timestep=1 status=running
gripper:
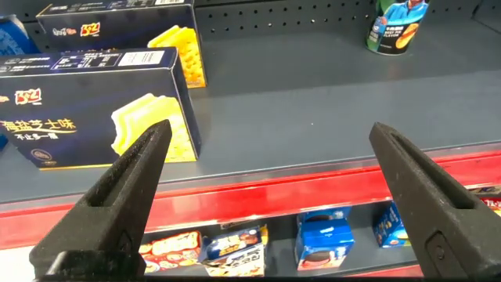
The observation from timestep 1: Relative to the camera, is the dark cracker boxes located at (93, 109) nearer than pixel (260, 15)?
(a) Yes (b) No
(a) Yes
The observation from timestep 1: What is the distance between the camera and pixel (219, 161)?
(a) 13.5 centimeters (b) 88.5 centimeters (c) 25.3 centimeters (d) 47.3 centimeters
(c) 25.3 centimeters
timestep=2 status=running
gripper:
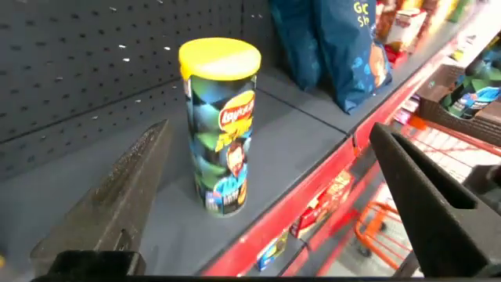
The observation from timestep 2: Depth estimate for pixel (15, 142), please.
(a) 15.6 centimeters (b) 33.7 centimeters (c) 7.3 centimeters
(b) 33.7 centimeters
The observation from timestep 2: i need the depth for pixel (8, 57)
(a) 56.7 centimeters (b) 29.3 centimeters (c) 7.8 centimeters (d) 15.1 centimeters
(b) 29.3 centimeters
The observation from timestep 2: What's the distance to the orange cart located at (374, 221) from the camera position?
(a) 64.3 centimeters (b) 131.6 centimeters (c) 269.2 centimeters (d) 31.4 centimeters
(b) 131.6 centimeters
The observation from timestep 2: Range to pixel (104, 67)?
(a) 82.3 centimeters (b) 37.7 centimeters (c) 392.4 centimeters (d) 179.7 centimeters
(b) 37.7 centimeters
